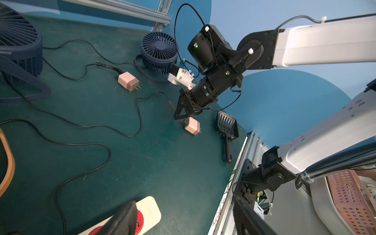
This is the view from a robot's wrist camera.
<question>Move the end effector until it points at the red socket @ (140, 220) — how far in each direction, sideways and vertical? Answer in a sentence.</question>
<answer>The offset is 7.2 centimetres to the left and 13.6 centimetres down.</answer>
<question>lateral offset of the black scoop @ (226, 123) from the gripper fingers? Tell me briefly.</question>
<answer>15.6 centimetres to the right.</answer>
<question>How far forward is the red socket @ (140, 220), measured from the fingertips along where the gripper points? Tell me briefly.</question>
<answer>Roughly 6.2 centimetres ahead of the tips.</answer>
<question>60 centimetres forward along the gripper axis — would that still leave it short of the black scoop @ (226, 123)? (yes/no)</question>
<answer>No</answer>
